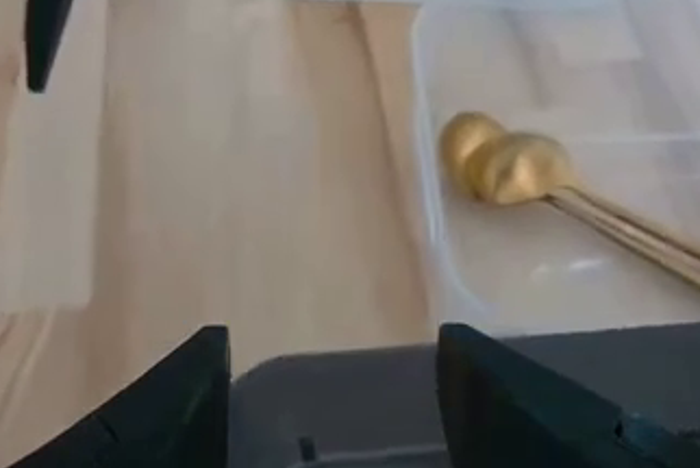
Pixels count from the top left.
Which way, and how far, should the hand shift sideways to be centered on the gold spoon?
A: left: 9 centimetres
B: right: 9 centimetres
B: right: 9 centimetres

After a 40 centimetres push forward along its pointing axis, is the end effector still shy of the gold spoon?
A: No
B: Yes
A: No

